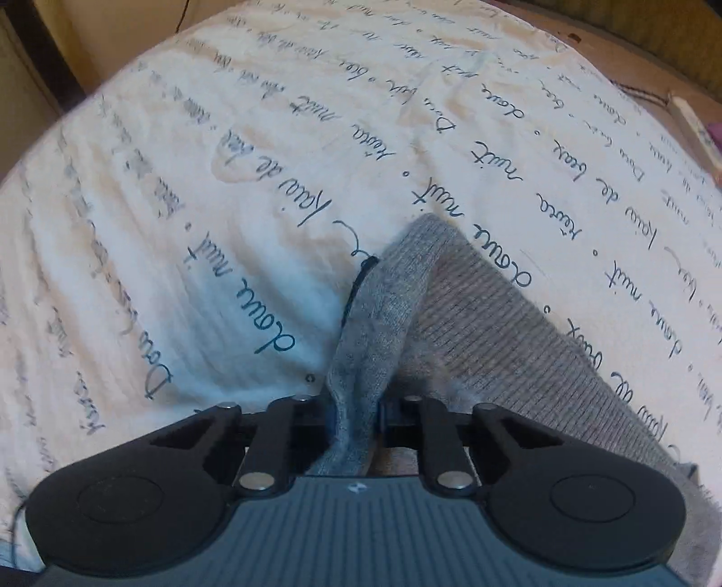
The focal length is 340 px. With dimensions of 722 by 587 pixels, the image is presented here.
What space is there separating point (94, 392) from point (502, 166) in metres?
0.317

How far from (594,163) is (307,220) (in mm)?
247

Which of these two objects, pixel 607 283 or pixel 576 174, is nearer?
pixel 607 283

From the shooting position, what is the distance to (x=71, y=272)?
18.6cm

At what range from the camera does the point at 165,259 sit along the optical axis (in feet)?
0.621

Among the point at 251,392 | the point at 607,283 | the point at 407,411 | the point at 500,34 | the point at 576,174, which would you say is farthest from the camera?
the point at 500,34

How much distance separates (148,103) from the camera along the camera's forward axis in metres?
0.253

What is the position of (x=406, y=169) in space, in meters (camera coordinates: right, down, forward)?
(0.033, -0.090, 0.211)

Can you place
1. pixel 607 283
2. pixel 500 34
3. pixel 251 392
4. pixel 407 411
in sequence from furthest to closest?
1. pixel 500 34
2. pixel 607 283
3. pixel 251 392
4. pixel 407 411

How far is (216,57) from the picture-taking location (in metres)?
0.277

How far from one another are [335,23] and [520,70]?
0.221 metres

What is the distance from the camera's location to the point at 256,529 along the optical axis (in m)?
0.044

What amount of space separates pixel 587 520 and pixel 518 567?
1.6 cm

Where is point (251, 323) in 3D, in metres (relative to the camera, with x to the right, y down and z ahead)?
(-0.057, 0.010, 0.175)

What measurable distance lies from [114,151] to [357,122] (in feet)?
0.740

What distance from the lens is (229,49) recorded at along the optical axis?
0.282 meters

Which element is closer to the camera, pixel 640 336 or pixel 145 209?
pixel 640 336

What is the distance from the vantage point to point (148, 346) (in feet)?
0.557

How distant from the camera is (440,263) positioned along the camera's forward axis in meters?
0.153

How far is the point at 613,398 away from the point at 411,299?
0.122 m

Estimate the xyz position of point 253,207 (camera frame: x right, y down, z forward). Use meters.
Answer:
(-0.066, -0.061, 0.201)

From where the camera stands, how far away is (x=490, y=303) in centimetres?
14.8

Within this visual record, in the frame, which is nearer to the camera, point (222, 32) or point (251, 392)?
point (251, 392)
